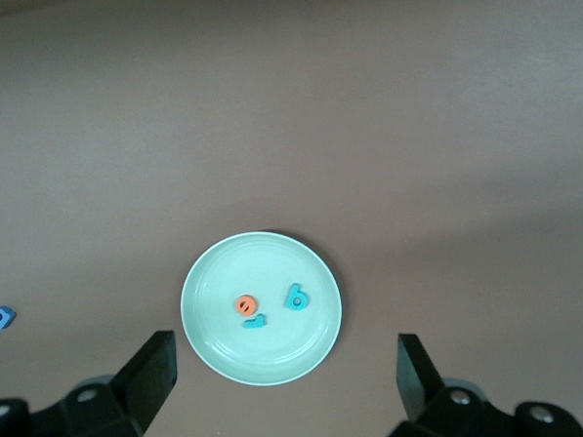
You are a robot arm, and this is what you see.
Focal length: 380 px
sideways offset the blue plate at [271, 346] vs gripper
Left: 0.042 m
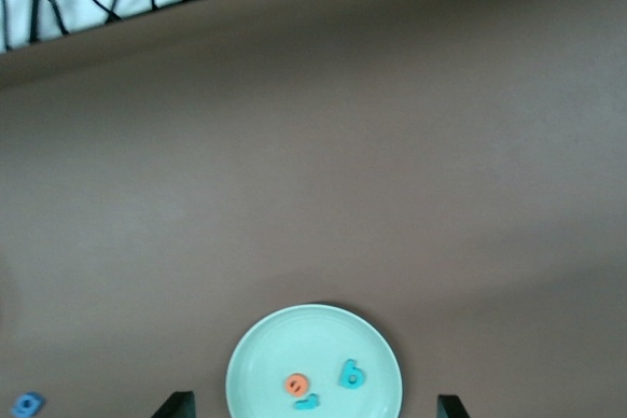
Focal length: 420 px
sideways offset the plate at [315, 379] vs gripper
Left: 0.024 m
